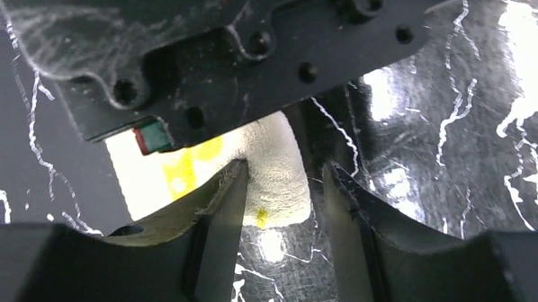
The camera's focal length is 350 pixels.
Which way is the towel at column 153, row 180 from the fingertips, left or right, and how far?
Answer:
Left 6.1 cm.
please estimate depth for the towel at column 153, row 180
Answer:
About 16.1 cm.
